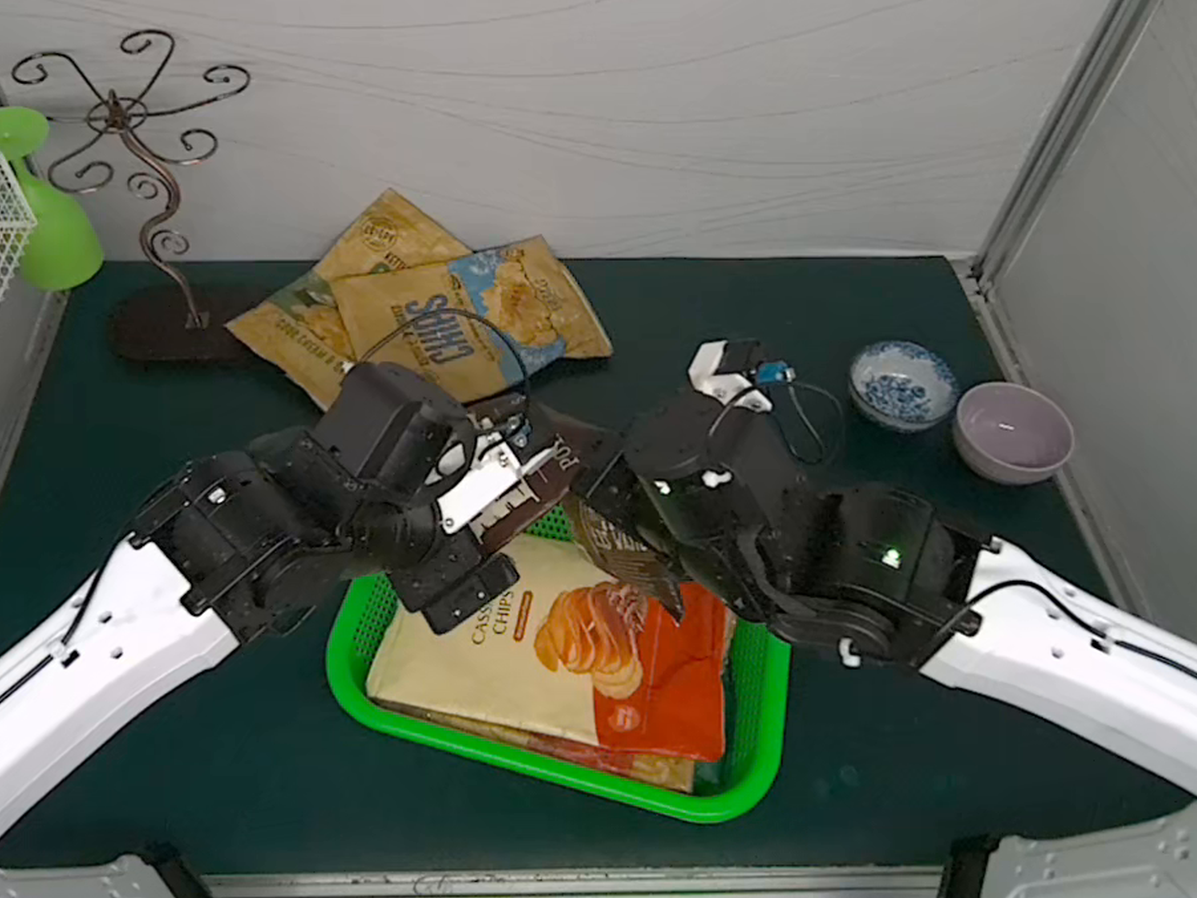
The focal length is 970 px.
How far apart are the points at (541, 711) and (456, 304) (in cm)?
52.9
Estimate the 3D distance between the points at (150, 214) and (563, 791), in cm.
69.8
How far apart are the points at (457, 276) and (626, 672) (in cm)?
54.8
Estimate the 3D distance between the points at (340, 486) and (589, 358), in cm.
65.7
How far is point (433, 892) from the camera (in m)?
0.807
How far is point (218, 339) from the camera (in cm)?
114.0
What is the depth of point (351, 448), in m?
0.516
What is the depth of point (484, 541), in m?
0.691
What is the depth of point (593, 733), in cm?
79.5
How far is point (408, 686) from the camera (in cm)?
81.9
